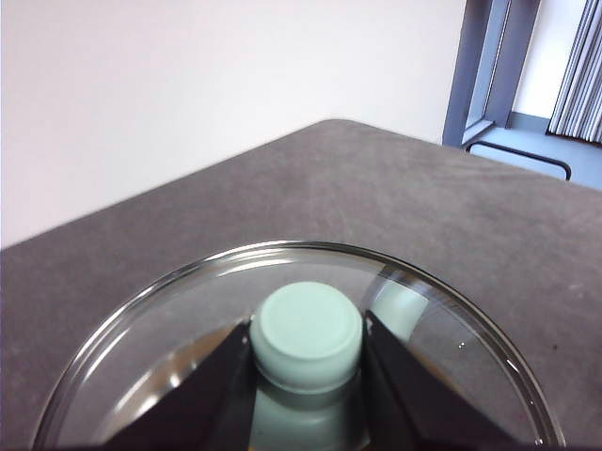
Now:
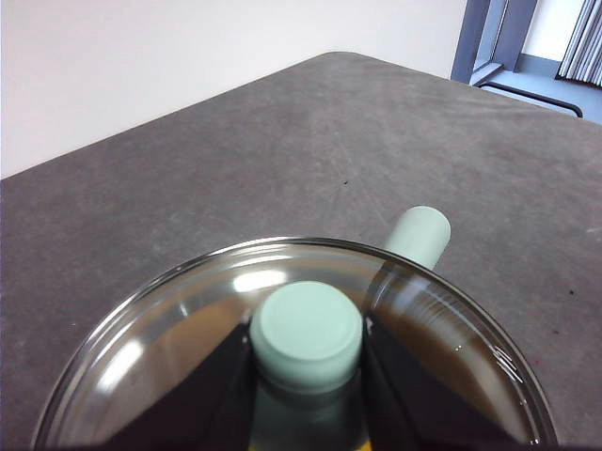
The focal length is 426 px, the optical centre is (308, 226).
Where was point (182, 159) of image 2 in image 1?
[188, 221]
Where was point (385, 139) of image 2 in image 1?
[378, 200]
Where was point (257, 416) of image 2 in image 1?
moved
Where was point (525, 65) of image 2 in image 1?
[516, 122]
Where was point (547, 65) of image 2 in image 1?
[537, 122]
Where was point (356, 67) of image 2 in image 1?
[351, 132]
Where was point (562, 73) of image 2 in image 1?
[551, 129]
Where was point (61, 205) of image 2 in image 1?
[75, 266]
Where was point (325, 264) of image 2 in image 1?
hidden
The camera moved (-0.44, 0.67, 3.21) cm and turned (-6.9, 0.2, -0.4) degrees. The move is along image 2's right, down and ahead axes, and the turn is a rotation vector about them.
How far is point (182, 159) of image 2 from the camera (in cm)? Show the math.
Match in image 1: (188, 221)
Lens distortion: small
Corrected for the turn = (188, 221) rotated by (6.9, -0.2, 0.4) degrees = (186, 168)
Shift in y = 168 - 159 = 9 px, too small to triangulate
Depth by eye ≈ 51.7 cm
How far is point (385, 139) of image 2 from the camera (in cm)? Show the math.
Match in image 1: (378, 200)
Lens distortion: small
Corrected for the turn = (378, 200) rotated by (6.9, -0.2, 0.4) degrees = (378, 148)
Shift in y = 148 - 139 = 9 px, too small to triangulate
Depth by eye ≈ 57.2 cm
